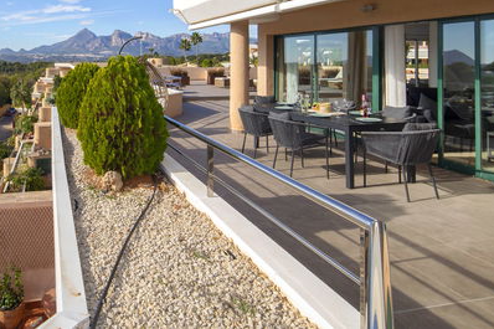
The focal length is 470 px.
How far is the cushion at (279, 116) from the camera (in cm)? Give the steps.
Endpoints: (268, 116), (290, 116)
Real size ~ 33.1 cm
Apparent size = 290 - 268 = 22 px
Depth = focal length * real size / apparent size = 470 * 33.1 / 22 = 707.1 cm
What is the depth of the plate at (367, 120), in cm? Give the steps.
Endpoints: (355, 119), (382, 120)
Real size ~ 38.2 cm
Apparent size = sqrt((382 - 355)**2 + (120 - 119)**2) = 27 px
Depth = focal length * real size / apparent size = 470 * 38.2 / 27 = 665.0 cm
